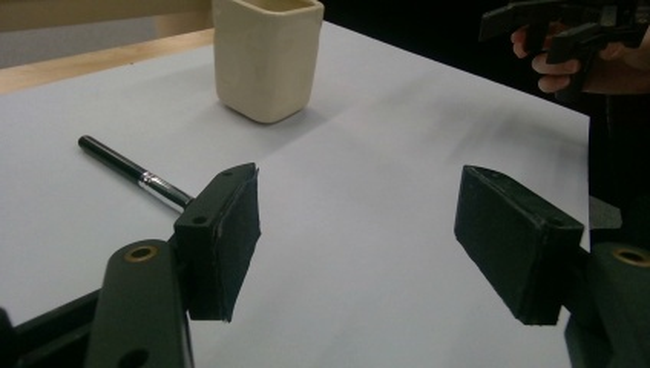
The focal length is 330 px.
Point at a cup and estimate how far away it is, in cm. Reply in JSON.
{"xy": [267, 29], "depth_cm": 27.0}
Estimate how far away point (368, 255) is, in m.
0.236
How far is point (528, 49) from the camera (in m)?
0.368
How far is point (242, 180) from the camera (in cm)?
9.4
